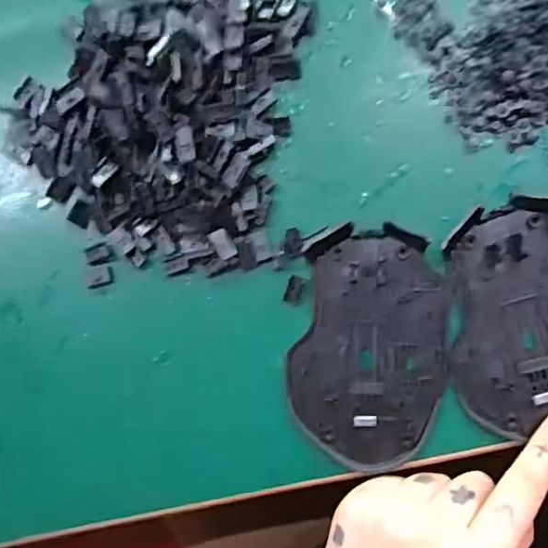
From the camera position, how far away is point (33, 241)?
0.306 metres

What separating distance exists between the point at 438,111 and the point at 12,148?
0.205 meters

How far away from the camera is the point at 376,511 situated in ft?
0.810

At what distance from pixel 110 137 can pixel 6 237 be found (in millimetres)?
77

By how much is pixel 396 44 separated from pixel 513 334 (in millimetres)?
145

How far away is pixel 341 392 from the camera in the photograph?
0.281m

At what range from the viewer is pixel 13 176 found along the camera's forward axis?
313 millimetres

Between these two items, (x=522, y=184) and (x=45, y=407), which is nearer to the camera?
(x=522, y=184)

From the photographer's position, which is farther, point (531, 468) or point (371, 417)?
point (371, 417)

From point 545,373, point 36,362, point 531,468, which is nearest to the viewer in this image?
point 531,468

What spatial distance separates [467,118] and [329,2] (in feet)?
0.271

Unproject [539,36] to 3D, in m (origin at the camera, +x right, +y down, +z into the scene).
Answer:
(0.118, -0.102, 0.269)

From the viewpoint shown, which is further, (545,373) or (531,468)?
(545,373)

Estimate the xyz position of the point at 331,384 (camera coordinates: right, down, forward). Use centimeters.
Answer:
(2.9, 5.5, 28.2)

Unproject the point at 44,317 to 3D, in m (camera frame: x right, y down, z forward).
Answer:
(-0.115, 0.024, 0.309)

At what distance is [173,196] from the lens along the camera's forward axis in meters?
0.287

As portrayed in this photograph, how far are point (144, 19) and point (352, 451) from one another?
0.728ft

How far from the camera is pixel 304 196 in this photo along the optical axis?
28.8 centimetres

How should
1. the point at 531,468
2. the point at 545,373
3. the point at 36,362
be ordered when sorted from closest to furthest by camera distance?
1. the point at 531,468
2. the point at 545,373
3. the point at 36,362

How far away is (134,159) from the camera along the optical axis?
11.31 inches

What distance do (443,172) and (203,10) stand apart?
0.130m

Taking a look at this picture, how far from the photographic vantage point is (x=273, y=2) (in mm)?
289

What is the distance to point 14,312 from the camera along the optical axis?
12.34 inches
